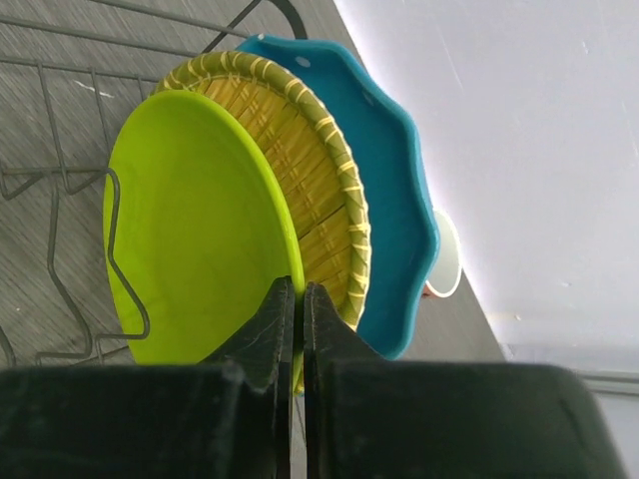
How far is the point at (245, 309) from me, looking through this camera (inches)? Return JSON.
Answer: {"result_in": 7.0}
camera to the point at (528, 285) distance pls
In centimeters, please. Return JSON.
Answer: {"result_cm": 65.5}
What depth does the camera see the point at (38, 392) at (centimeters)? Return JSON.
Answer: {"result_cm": 3.2}
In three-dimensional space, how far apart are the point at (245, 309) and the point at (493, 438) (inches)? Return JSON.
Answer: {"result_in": 6.1}
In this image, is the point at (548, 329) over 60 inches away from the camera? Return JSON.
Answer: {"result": false}
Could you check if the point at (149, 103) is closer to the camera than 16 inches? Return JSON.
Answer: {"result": true}
